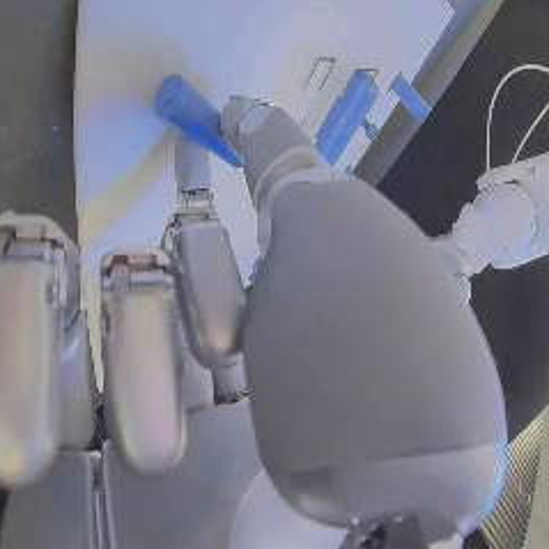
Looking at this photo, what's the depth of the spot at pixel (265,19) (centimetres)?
about 11.3 cm

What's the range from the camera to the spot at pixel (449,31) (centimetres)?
about 32.3 cm

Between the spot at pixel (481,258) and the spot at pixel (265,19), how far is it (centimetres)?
about 38.2 cm

